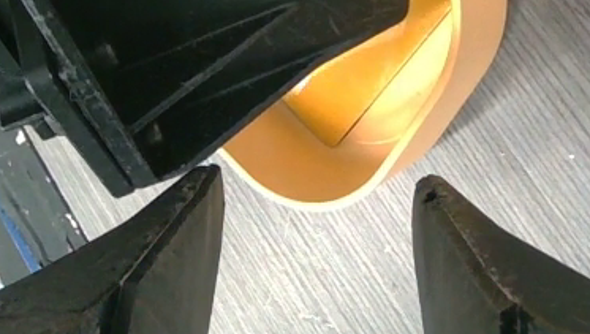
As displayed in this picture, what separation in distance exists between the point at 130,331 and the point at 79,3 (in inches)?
2.54

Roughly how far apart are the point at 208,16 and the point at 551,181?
0.386 ft

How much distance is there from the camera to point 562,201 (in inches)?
7.96

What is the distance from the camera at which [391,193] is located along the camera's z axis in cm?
24.1

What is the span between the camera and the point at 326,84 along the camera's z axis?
22.9 cm

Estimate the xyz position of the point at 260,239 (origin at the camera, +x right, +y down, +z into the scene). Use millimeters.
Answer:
(-14, 30, 291)

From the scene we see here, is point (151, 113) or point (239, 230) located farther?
point (239, 230)

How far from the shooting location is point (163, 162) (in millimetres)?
159

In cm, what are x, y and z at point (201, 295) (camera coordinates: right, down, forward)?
(-1.7, 2.3, 12.7)

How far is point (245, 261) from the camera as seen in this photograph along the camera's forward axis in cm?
30.0

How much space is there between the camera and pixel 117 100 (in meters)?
0.141

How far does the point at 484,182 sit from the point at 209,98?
9.8cm

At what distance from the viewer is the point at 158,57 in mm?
146

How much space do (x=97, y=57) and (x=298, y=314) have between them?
181 mm

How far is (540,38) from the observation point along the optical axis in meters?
0.190

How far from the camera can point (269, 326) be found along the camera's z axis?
0.999ft

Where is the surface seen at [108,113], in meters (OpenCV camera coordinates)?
(-0.035, -0.010, 0.132)

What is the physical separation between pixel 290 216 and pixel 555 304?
0.201 metres

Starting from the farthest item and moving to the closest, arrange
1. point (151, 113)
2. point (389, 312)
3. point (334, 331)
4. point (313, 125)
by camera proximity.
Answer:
1. point (334, 331)
2. point (389, 312)
3. point (313, 125)
4. point (151, 113)

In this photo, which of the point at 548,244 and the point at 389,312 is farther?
the point at 389,312

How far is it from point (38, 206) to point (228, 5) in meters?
0.292

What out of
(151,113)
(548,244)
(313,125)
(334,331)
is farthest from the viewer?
(334,331)

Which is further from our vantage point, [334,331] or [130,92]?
[334,331]
